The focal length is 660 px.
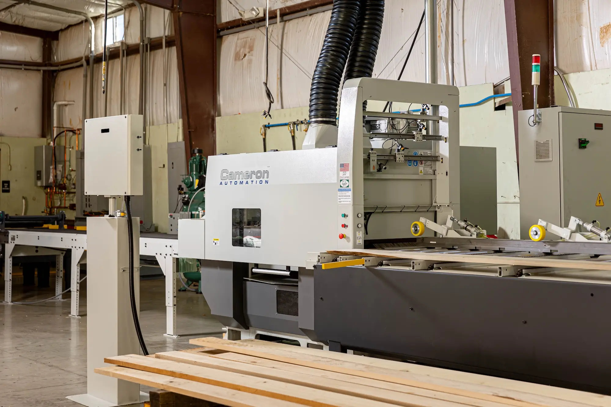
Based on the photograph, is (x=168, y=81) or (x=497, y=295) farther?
(x=168, y=81)

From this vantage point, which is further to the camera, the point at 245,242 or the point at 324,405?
the point at 245,242

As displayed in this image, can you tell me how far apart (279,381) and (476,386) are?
27.7 inches

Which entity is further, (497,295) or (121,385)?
(121,385)

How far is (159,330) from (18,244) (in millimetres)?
2582

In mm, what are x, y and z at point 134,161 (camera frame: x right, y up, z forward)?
(-916, 225, 3520)

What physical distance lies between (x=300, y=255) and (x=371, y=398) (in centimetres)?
142

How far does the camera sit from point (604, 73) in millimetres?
5023

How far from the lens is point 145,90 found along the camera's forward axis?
9531 millimetres

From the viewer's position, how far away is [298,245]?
355 centimetres

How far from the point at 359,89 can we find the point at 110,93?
305 inches

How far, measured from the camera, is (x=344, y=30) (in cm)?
404

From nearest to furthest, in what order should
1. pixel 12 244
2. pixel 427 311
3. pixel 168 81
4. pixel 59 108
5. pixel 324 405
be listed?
pixel 324 405 < pixel 427 311 < pixel 12 244 < pixel 168 81 < pixel 59 108

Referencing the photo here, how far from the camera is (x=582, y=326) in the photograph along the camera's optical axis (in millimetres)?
2223

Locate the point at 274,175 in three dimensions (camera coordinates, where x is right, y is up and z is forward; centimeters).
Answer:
(-17, 16, 371)

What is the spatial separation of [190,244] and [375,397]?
232cm

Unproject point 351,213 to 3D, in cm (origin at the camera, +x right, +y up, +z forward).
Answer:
(23, -5, 325)

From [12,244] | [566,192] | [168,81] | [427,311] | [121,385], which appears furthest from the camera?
[168,81]

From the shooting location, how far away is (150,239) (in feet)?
18.4

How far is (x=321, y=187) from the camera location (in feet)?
11.3

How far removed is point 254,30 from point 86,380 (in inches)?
203

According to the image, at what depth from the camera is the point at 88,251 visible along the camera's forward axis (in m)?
3.65

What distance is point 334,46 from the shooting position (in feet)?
13.2
